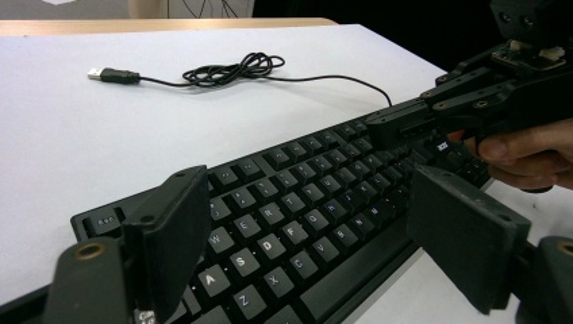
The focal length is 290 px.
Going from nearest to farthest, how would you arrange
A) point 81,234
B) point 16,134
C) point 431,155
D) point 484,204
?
point 484,204
point 81,234
point 16,134
point 431,155

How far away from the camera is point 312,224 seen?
0.622ft

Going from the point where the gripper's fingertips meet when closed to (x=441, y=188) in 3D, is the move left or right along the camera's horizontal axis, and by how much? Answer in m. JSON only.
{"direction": "right", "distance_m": 0.034}

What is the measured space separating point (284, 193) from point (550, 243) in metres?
0.156

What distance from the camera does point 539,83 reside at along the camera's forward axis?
0.533 ft

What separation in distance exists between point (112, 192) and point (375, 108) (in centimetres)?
30.2

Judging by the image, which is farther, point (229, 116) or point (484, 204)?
point (229, 116)

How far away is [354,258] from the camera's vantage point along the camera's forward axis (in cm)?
18.2

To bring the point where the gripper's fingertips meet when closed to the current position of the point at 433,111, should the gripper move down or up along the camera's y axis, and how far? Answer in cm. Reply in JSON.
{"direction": "up", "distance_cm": 4.1}

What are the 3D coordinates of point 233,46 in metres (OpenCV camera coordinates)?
(-0.076, -0.163, 0.413)

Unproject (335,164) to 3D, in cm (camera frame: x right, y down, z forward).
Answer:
(4.0, 0.2, 24.1)

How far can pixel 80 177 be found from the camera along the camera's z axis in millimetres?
199

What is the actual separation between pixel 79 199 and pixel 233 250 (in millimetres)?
109

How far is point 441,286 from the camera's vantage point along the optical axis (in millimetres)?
203

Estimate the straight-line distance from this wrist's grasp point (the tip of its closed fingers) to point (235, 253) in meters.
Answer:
0.080

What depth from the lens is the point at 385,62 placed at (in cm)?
51.1

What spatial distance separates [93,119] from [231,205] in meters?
0.152

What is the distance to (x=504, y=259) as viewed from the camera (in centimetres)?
6.5

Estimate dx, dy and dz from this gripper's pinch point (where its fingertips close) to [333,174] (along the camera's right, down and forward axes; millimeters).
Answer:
(27, 3, 119)

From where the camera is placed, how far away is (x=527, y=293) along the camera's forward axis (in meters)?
0.062

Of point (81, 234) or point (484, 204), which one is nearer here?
point (484, 204)

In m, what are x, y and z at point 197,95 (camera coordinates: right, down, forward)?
(-0.093, -0.070, 0.306)

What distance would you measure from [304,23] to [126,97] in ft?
1.587

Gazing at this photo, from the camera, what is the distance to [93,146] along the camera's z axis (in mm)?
223

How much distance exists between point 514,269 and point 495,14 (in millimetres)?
183

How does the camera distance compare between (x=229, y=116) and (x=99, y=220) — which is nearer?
(x=99, y=220)

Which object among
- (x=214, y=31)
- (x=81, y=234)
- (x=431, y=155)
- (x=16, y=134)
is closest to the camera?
(x=81, y=234)
